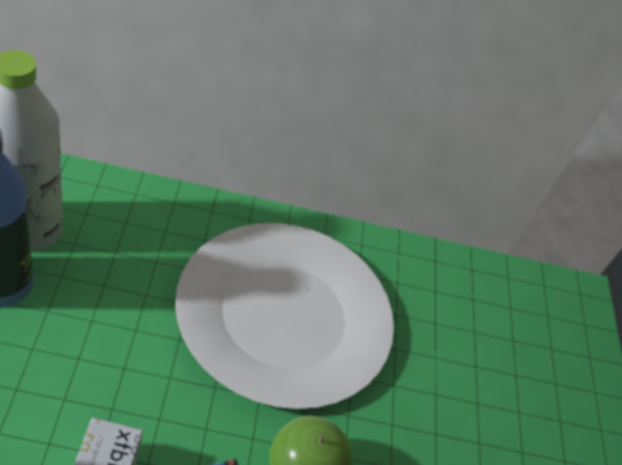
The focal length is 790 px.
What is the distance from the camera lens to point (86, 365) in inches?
25.33

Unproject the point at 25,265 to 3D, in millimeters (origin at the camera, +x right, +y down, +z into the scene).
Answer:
(-237, 28, 643)

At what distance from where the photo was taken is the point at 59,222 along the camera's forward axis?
70.5cm

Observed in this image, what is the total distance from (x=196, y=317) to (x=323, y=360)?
11.8 centimetres

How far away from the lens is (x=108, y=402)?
2.057 feet

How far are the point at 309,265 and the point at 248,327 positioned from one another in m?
0.095

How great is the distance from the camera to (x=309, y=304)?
0.729 metres

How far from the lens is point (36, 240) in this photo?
69.2cm

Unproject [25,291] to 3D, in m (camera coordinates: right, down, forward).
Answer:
(-0.245, 0.051, 0.666)

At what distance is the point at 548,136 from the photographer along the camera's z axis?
1020 millimetres

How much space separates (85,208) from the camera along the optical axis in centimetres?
74.9

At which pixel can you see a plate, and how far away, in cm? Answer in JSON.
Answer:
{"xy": [284, 315], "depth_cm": 71.5}

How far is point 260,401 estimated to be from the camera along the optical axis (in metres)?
0.642
